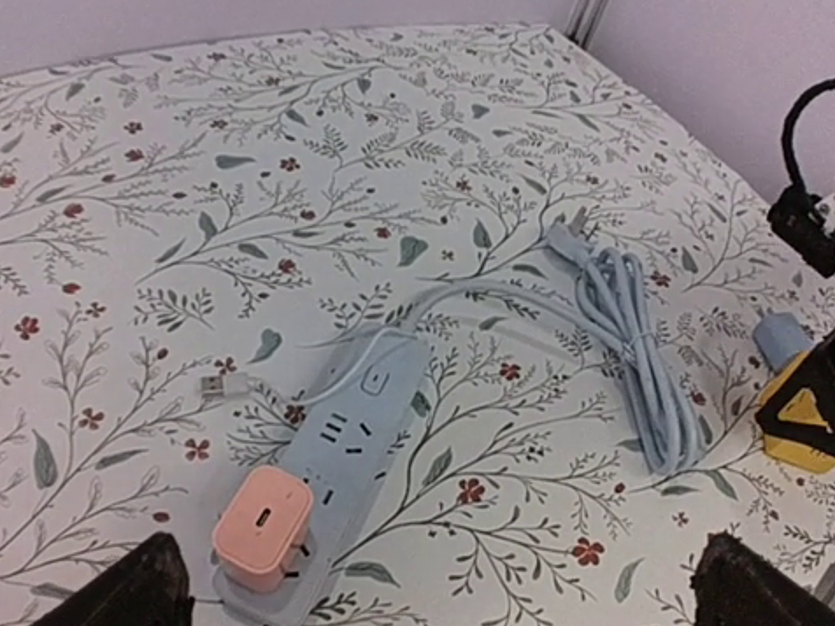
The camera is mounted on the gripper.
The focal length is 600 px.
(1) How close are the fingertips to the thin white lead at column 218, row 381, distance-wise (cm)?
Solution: 24.9 centimeters
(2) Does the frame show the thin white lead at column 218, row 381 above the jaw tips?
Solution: yes
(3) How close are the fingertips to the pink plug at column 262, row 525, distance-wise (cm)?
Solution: 13.5 centimeters
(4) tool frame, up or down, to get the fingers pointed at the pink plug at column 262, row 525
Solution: down
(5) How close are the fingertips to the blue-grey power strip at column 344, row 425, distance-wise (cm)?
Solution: 20.2 centimeters
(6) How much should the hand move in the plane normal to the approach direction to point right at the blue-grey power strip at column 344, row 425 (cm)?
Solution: 4.8 centimeters left and 10.3 centimeters down
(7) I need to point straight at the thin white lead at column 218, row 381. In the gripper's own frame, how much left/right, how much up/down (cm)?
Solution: 12.3 centimeters left and 9.8 centimeters down
